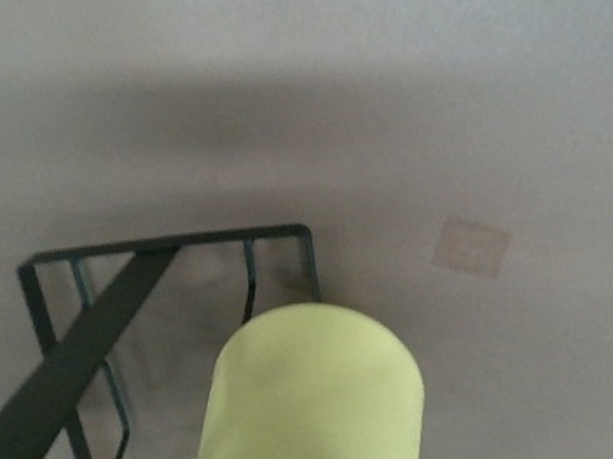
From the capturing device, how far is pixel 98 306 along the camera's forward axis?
0.237 metres

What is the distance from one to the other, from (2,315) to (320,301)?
0.495 ft

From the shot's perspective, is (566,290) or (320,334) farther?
(566,290)

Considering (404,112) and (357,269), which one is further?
(357,269)

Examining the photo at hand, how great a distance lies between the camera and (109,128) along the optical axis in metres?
0.290

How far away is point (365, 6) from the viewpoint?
0.268 meters

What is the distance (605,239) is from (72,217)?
23.4 cm

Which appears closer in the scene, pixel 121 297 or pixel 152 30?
pixel 121 297

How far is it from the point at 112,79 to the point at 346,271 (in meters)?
0.128

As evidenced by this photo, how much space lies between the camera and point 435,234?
0.965 ft

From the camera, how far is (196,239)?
0.981 feet

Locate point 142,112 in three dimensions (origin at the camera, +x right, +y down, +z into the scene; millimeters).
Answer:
(-69, -49, 287)

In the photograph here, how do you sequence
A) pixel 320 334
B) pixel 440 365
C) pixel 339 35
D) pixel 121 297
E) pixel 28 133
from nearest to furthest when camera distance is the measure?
pixel 320 334 → pixel 121 297 → pixel 339 35 → pixel 28 133 → pixel 440 365

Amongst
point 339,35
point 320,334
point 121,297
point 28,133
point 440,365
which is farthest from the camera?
point 440,365

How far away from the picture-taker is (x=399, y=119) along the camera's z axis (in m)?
0.280

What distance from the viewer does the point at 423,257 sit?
29.8 centimetres

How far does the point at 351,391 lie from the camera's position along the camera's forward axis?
0.647 ft

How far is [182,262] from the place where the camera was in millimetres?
306

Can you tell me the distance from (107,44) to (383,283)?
0.154m

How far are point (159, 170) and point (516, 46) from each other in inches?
6.14

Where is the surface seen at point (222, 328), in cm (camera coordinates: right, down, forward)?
(-3.9, 4.7, 31.5)

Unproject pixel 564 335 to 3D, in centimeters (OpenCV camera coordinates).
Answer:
(11.9, 4.9, 30.4)

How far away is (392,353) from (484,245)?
0.097 meters
